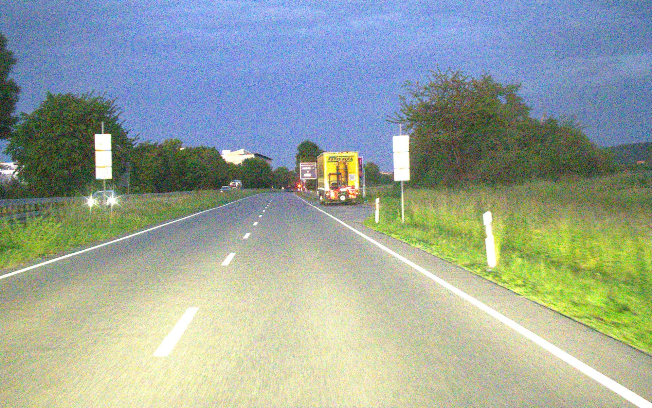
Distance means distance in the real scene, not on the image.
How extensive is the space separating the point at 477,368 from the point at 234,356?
7.26 feet

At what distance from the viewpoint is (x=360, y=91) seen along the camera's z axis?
44.1 metres

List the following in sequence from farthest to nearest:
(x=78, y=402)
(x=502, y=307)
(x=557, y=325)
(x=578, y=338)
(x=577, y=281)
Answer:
(x=577, y=281), (x=502, y=307), (x=557, y=325), (x=578, y=338), (x=78, y=402)

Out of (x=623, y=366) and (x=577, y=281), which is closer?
(x=623, y=366)

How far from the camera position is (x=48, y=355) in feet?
34.6

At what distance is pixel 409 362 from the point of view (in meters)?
10.3

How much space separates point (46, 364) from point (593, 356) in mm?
4825

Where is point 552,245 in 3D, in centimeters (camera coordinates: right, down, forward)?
(477, 96, 2430)

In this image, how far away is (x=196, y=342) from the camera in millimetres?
11443

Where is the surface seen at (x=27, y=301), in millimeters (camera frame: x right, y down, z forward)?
(-3951, 1342, 15531)

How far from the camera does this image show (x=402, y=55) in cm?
4381

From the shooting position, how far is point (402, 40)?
43715 mm

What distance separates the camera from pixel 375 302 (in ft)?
50.4

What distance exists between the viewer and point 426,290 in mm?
16911

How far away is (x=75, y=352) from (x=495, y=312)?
5.43 metres

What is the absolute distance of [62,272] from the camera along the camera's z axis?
20.8m

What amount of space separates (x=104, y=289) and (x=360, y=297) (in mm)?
3943

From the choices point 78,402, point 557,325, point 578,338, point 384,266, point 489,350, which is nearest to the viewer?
point 78,402

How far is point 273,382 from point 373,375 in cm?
88

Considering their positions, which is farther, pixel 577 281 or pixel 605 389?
pixel 577 281

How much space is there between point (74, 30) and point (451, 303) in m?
31.0

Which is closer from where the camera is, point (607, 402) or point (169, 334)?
point (607, 402)

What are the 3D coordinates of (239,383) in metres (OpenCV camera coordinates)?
(-0.66, 1.43, 9.15)
